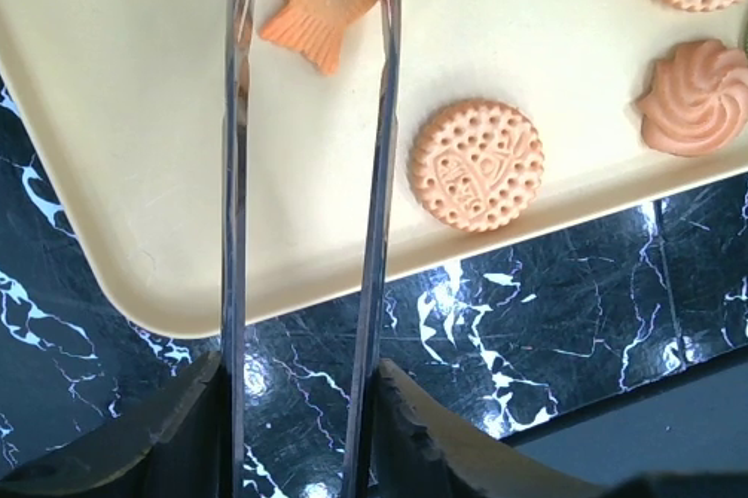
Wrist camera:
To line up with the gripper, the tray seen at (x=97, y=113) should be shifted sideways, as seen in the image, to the right.
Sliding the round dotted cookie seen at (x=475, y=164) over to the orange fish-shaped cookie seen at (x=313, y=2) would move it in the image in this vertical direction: up.
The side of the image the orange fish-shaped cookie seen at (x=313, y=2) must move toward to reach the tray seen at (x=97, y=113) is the left.
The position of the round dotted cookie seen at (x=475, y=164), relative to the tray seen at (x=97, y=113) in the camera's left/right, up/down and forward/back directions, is 137 millimetres to the right, 18 millimetres down and 2 millimetres forward.
